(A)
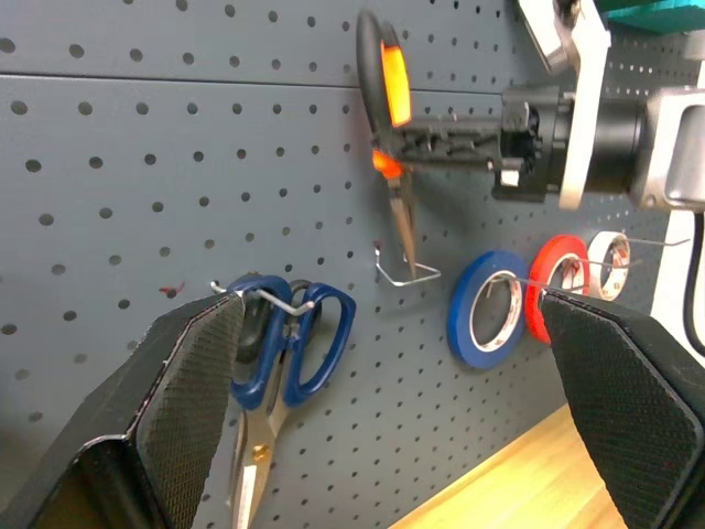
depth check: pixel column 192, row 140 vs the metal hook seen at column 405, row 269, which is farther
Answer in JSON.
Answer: {"result": "metal hook seen at column 405, row 269"}
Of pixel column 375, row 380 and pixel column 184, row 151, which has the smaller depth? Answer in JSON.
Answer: {"result": "pixel column 184, row 151"}
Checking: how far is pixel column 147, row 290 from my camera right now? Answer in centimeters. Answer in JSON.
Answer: {"result_cm": 23.4}
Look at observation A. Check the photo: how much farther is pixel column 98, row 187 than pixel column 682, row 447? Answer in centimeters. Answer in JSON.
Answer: {"result_cm": 15.0}
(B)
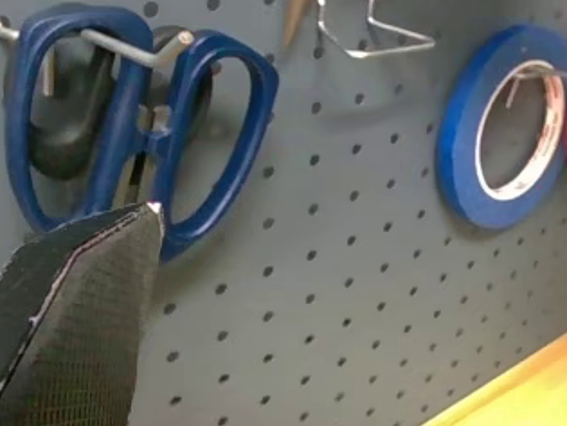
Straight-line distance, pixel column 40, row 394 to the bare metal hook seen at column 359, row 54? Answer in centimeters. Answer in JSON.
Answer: {"result_cm": 24.4}
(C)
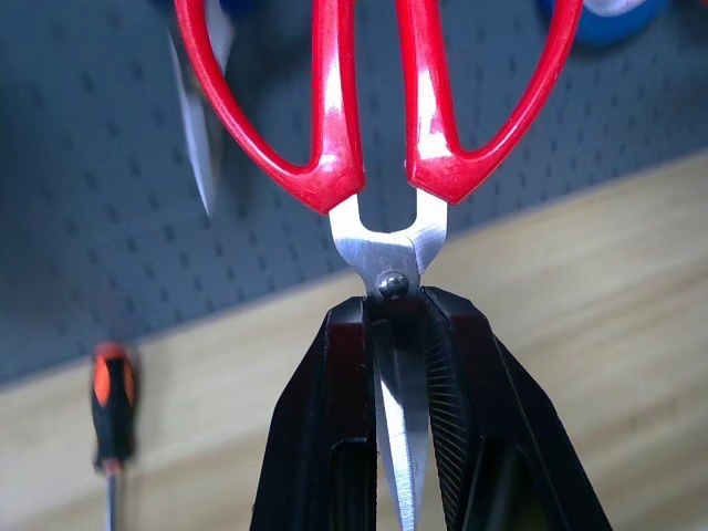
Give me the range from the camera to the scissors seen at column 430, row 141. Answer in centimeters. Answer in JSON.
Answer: {"result_cm": 9.5}
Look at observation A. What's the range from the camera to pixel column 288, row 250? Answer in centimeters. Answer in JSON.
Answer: {"result_cm": 27.7}
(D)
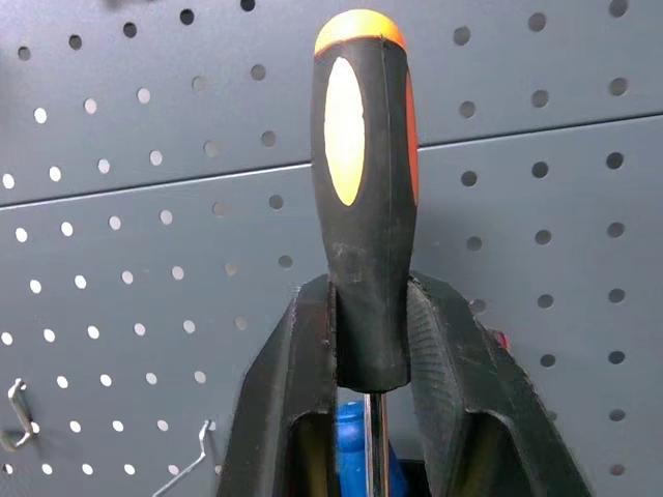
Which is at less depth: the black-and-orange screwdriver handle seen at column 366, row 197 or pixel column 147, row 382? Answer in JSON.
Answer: {"result": "black-and-orange screwdriver handle seen at column 366, row 197"}
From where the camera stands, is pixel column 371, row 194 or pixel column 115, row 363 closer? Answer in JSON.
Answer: {"result": "pixel column 371, row 194"}
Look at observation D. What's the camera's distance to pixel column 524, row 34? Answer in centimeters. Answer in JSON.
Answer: {"result_cm": 14.7}
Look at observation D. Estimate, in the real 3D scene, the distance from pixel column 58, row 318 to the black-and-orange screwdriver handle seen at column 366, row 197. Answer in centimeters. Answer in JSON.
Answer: {"result_cm": 19.3}
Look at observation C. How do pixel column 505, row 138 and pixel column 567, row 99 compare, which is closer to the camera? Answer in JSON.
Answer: {"result": "pixel column 505, row 138"}
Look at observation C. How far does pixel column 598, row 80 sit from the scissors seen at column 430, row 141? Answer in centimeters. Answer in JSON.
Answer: {"result_cm": 29.8}
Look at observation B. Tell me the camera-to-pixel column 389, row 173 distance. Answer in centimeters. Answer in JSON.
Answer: {"result_cm": 34.2}
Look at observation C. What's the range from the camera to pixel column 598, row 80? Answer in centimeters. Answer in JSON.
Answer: {"result_cm": 31.8}
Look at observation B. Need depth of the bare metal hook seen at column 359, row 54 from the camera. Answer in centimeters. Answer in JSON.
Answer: {"result_cm": 29.3}
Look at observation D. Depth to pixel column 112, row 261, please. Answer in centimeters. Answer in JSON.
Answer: {"result_cm": 19.0}
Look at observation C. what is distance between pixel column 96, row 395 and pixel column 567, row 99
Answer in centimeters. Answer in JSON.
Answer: {"result_cm": 38.3}
